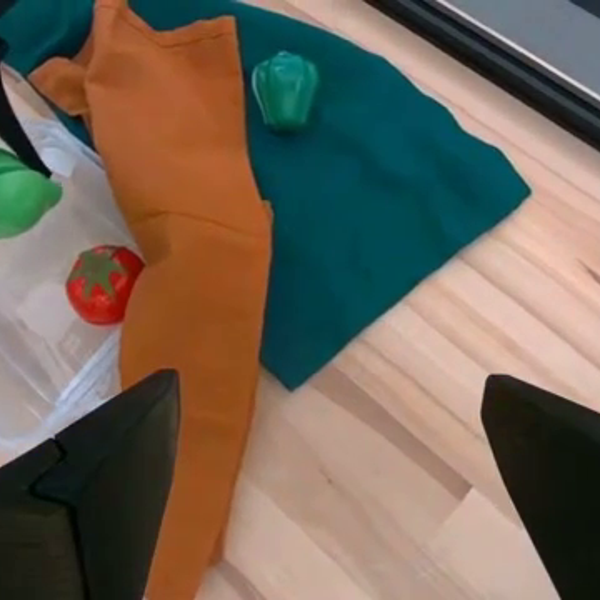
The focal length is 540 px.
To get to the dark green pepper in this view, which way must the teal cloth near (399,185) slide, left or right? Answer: left
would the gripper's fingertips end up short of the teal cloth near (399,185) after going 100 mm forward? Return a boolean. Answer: true
